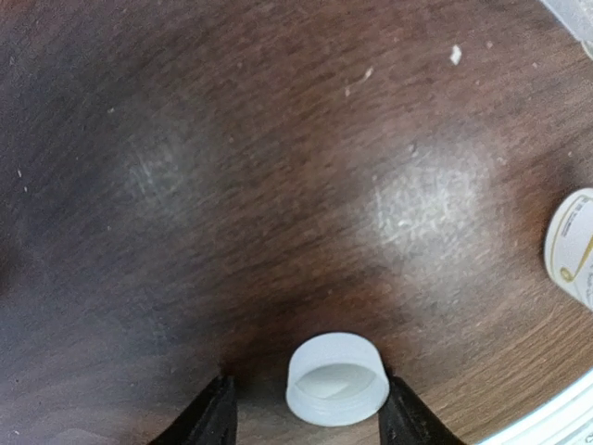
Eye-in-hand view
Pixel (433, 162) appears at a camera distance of 3 in.
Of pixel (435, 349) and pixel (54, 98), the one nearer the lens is pixel (54, 98).
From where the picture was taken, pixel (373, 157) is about 3 in away.
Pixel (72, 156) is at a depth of 3 in.
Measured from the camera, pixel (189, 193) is 3 in away.
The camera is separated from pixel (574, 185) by 3 in.
